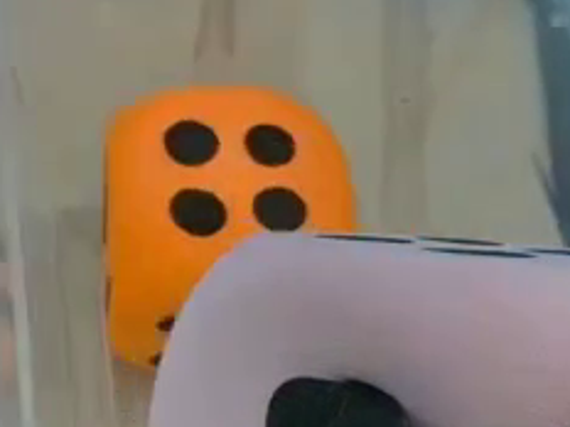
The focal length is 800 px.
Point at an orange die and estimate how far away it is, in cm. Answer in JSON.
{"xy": [229, 173], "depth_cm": 24.9}
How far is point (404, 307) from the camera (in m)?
0.100
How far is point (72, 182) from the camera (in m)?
0.326
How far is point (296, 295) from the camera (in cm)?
10.8
